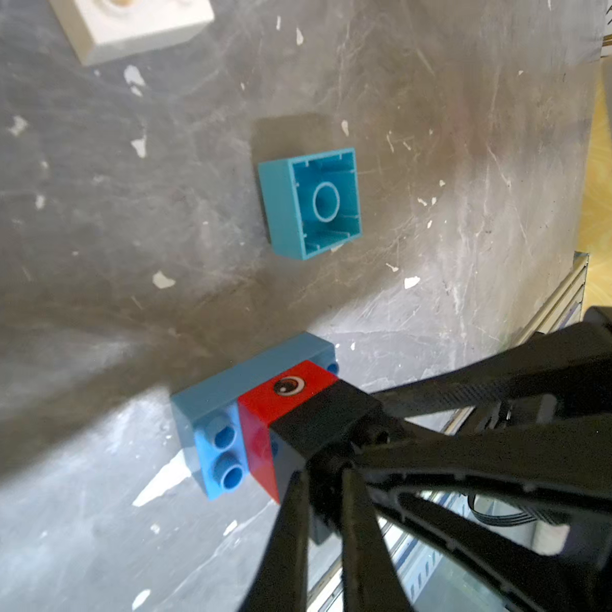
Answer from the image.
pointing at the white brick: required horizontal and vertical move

left by 4.2 centimetres, up by 10.4 centimetres

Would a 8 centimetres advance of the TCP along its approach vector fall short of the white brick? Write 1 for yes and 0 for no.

0

